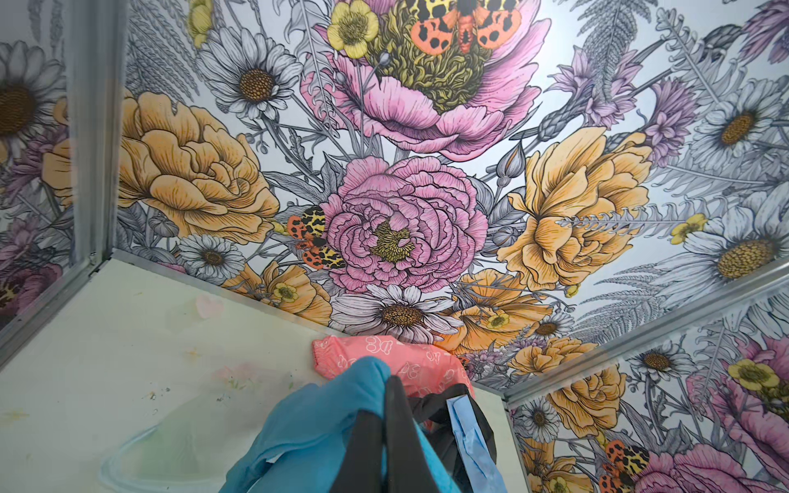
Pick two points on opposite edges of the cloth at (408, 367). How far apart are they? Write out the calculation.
Actual size: about 41.4 cm
Edge pixels: (313, 347), (469, 381)
Apparent size = sqrt((469 - 313)^2 + (381 - 347)^2) = 160 px
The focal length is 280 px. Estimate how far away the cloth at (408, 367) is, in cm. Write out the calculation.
Distance = focal length * actual size / apparent size = 280 * 41.4 / 160 = 72.5 cm
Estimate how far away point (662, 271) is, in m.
0.614
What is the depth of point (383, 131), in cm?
43.2
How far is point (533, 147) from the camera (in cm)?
44.9
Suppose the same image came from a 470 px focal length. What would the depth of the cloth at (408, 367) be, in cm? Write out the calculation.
Distance = focal length * actual size / apparent size = 470 * 41.4 / 160 = 121.6 cm
